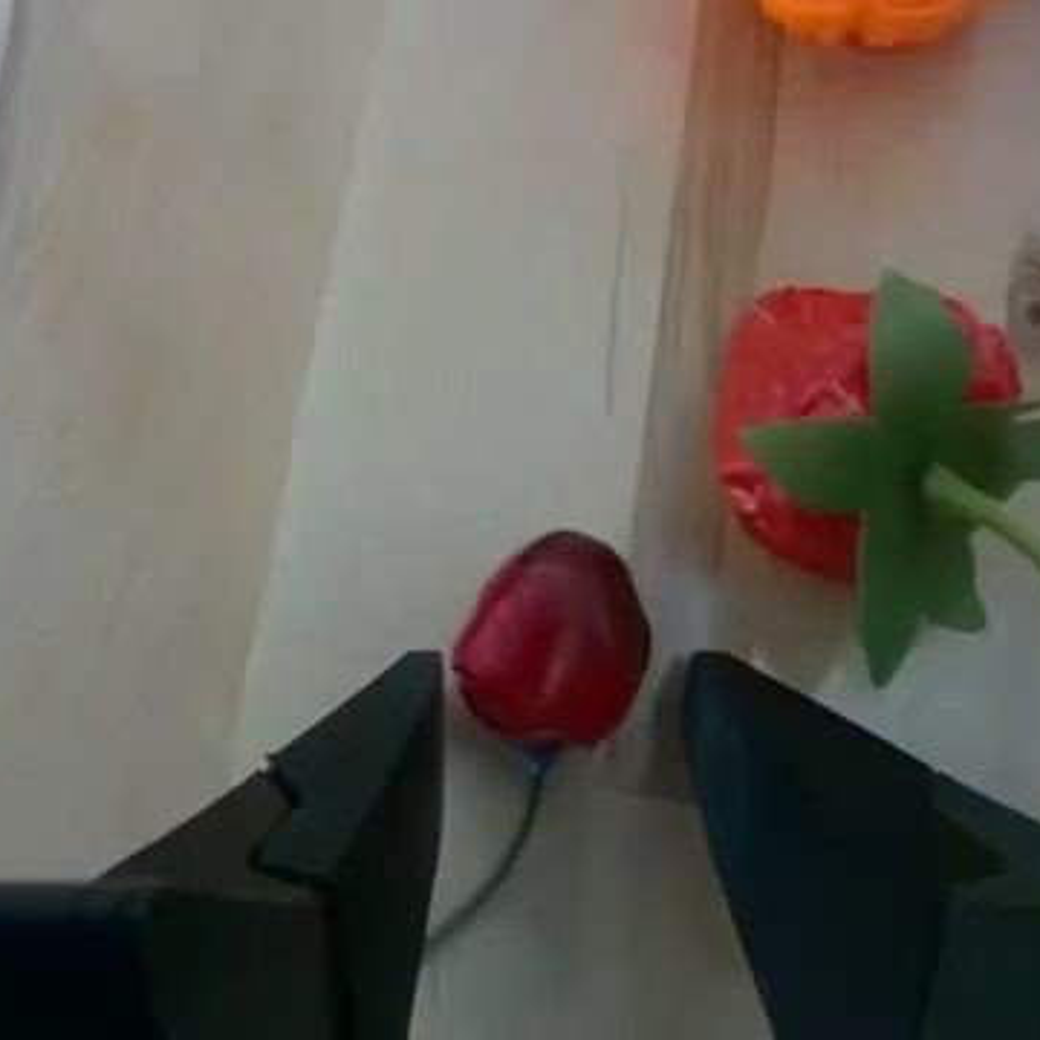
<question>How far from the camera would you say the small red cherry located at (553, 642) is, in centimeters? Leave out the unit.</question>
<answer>10.1</answer>
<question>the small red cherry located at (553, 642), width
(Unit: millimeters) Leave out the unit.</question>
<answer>23</answer>
